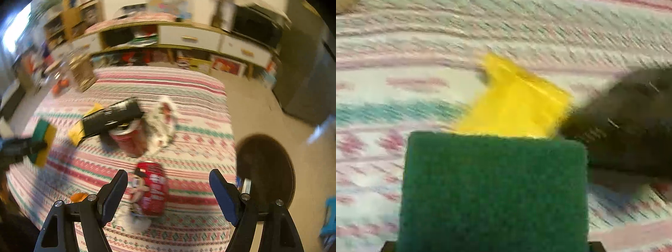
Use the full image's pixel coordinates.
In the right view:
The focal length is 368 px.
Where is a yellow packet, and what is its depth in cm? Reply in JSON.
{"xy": [513, 97], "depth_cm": 24.6}
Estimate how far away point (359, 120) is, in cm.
23.1
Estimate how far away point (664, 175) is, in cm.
18.6
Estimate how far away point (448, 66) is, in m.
0.27
